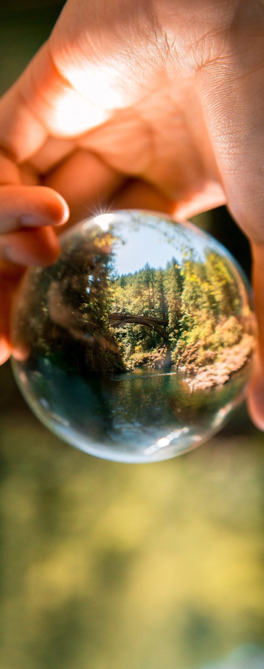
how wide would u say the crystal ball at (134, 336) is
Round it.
8 cm

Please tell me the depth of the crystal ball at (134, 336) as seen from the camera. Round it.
18 cm

